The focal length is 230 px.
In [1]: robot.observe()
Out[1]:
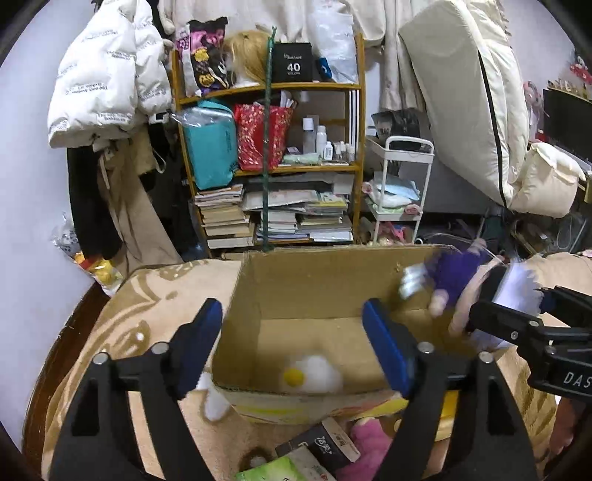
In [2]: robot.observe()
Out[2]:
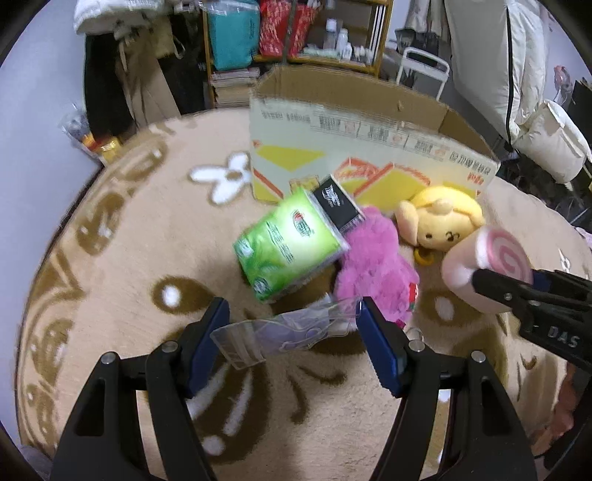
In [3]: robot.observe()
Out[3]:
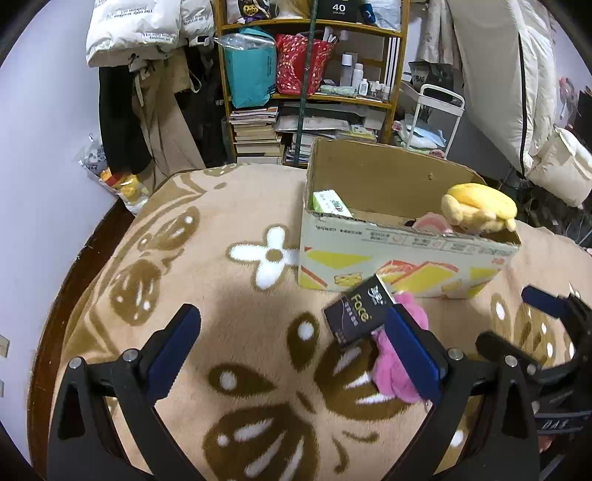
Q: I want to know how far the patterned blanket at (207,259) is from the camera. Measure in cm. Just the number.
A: 27.2
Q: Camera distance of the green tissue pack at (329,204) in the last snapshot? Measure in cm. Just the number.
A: 21.7
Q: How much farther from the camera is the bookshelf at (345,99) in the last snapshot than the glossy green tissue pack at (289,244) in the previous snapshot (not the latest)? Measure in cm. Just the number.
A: 59.6
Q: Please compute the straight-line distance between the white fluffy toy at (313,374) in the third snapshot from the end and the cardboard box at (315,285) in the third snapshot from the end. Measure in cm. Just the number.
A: 10.1
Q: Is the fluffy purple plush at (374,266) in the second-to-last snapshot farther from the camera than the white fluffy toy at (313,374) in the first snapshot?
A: No
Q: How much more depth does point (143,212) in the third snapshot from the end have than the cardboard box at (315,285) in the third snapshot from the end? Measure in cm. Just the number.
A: 51.7
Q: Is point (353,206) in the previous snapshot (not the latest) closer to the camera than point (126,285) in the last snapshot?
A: Yes
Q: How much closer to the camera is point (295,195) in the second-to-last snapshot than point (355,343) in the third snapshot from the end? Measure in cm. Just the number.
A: 9.0
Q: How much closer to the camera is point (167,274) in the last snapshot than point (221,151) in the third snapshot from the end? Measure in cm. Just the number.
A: 47.8
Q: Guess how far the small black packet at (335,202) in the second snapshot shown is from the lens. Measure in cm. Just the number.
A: 17.4
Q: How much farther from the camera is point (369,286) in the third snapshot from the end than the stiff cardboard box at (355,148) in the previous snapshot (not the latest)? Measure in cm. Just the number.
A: 8.7
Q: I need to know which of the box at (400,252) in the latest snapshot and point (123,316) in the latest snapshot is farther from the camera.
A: point (123,316) in the latest snapshot
